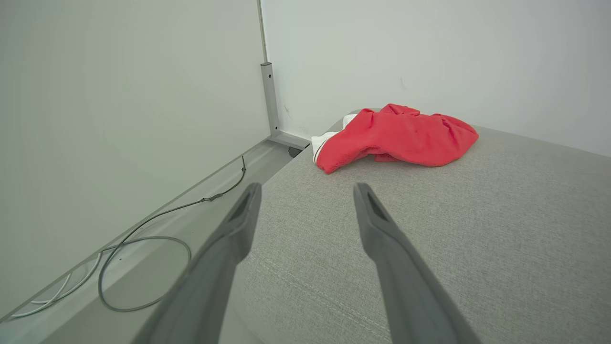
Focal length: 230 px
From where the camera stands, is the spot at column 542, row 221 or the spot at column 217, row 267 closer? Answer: the spot at column 217, row 267
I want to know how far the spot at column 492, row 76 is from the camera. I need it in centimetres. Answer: about 55.0cm
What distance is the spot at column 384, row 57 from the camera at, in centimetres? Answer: about 66.3cm
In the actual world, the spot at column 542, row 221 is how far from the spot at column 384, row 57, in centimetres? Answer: about 55.2cm
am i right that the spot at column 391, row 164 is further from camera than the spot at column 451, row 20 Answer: no
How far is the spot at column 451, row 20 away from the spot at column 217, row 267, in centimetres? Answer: about 71.3cm
